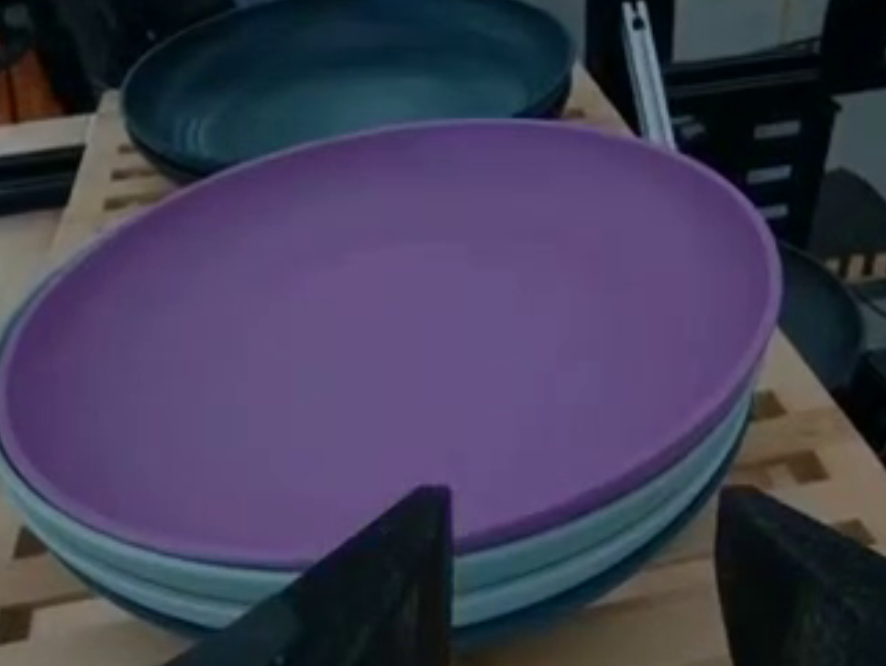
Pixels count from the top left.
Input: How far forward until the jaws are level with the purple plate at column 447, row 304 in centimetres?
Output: 16.9
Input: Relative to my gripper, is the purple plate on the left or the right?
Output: left
